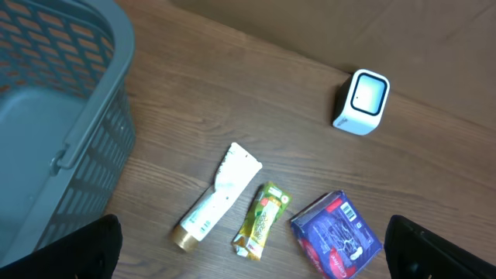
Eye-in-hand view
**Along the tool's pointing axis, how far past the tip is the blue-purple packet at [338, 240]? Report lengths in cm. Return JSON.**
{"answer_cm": 25.5}

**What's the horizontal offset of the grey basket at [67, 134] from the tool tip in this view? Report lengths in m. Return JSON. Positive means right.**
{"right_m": -0.150}

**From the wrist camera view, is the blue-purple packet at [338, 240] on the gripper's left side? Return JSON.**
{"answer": false}

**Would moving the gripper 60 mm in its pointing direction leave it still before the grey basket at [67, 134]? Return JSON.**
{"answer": true}

